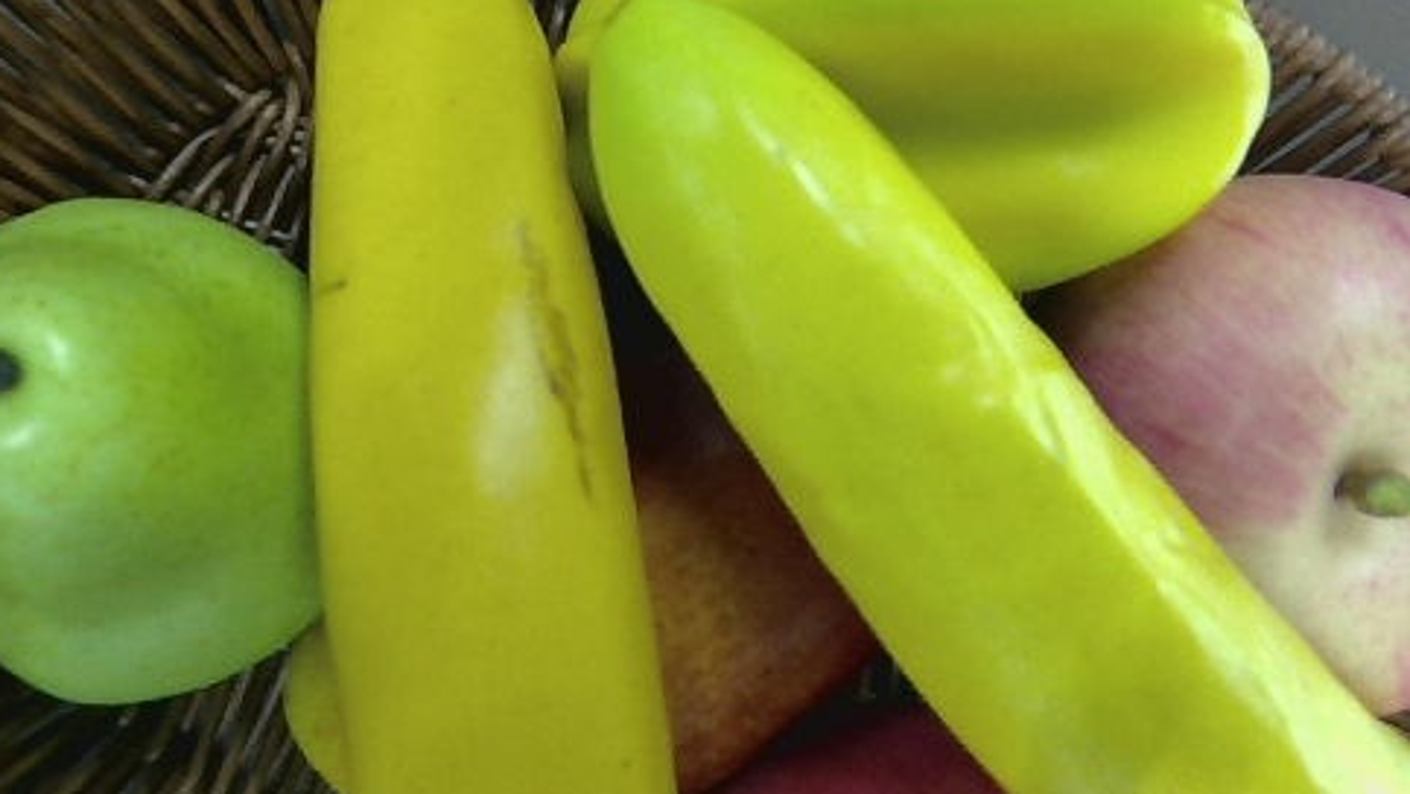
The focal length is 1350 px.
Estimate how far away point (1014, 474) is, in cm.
15.6
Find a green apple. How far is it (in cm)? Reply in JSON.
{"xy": [89, 465], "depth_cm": 16.2}
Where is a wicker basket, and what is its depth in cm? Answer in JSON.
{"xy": [100, 33], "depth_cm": 22.9}
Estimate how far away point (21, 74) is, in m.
0.226
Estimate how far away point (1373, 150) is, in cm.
24.0
